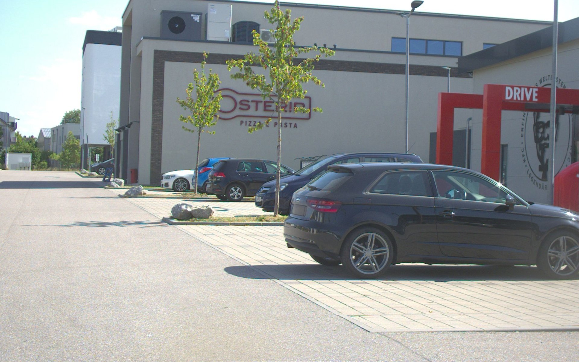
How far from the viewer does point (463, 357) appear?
777 centimetres

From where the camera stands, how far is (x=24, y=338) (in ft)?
27.8

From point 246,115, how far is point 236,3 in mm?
6770

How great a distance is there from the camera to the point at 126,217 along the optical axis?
2509cm

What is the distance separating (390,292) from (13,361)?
5179mm

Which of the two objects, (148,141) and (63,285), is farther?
(148,141)

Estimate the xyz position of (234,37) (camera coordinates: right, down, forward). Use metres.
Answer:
(-2.63, -6.85, 51.03)

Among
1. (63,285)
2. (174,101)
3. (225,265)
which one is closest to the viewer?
(63,285)

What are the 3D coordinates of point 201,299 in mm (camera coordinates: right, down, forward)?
(-892, 1255, 10665)

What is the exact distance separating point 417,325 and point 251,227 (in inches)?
506

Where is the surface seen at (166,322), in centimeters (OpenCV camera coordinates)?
(-110, 130, 932)

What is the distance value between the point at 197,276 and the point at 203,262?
1586 millimetres

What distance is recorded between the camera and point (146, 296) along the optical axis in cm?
1099

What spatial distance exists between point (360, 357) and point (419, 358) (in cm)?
44

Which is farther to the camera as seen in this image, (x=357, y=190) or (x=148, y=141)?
(x=148, y=141)

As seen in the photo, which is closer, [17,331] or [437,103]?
[17,331]

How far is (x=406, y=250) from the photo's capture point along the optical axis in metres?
12.5

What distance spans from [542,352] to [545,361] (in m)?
0.32

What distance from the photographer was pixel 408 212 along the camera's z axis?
41.0 feet

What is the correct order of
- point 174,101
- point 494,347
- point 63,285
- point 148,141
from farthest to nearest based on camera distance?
point 148,141, point 174,101, point 63,285, point 494,347

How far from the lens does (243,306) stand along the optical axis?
10.2 m

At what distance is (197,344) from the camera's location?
819 centimetres

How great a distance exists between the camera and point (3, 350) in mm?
7946
